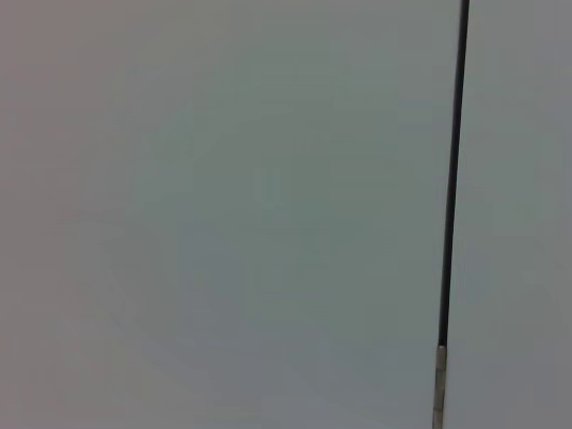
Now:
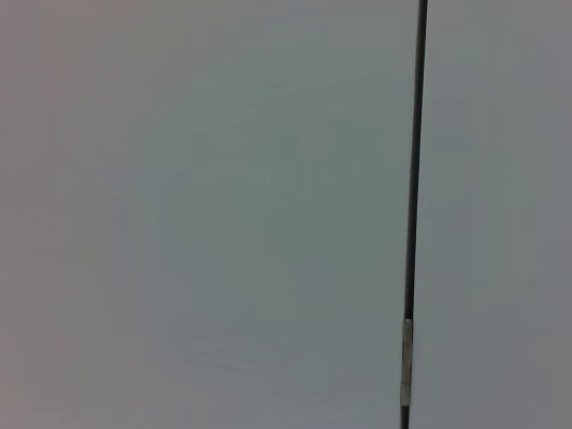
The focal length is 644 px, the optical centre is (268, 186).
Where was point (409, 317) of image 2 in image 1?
[443, 344]
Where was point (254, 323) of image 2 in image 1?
[290, 345]
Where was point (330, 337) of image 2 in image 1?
[364, 361]
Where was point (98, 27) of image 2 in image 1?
[149, 56]
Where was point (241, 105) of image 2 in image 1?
[283, 133]
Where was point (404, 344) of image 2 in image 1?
[438, 370]
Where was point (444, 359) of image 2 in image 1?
[477, 386]
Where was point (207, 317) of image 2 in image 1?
[244, 337]
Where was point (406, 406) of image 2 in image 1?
out of view
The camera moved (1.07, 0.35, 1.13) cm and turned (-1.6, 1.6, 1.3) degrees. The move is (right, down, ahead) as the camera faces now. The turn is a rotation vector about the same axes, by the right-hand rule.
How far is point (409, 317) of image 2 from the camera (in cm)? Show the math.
Match in image 1: (443, 344)
Lens distortion: small
With the camera's turn undone = (443, 344) rotated by (1.6, -1.6, -1.3) degrees = (426, 320)
Shift in x = 426 - 409 = 17 px
Pixels from centre = 426 - 268 = 158 px
Depth = (focal length * move right - pixels from centre * move ahead) / shift = (644 * 1.07 - 158 * 1.13) / 17 = (689.08 - 178.54) / 17 = 510.54 / 17 = 30.0 cm
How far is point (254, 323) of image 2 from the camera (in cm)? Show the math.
Match in image 1: (290, 345)
Lens distortion: small
With the camera's turn undone = (290, 345) rotated by (1.6, -1.6, -1.3) degrees = (275, 326)
Shift in x = 275 - 254 = 21 px
Pixels from centre = 275 - 268 = 7 px
Depth = (focal length * move right - pixels from centre * move ahead) / shift = (644 * 1.07 - 7 * 1.13) / 21 = (689.08 - 7.91) / 21 = 681.17 / 21 = 32.4 cm
